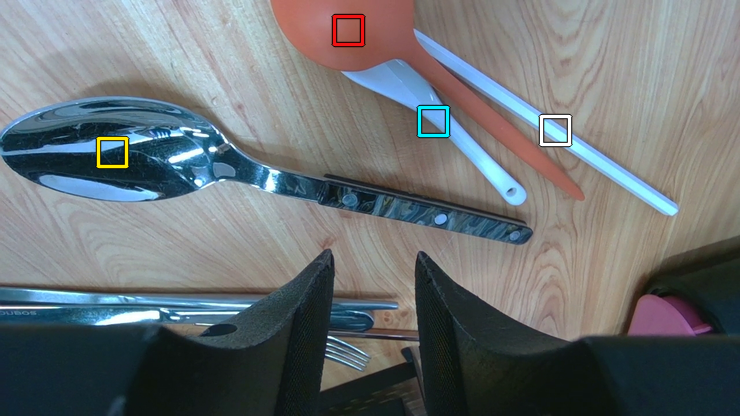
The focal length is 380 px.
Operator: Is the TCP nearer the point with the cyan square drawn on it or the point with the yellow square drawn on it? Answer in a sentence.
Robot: Between the point with the yellow square drawn on it and the point with the cyan square drawn on it, the end-of-arm tool is nearest to the point with the cyan square drawn on it.
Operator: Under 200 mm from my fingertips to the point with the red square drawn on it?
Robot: Yep.
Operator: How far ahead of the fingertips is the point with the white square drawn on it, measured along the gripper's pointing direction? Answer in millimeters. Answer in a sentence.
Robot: The forward distance from the fingertips along the gripper's axis to the point with the white square drawn on it is 52 mm.
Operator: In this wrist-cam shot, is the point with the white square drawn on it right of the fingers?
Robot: Yep.
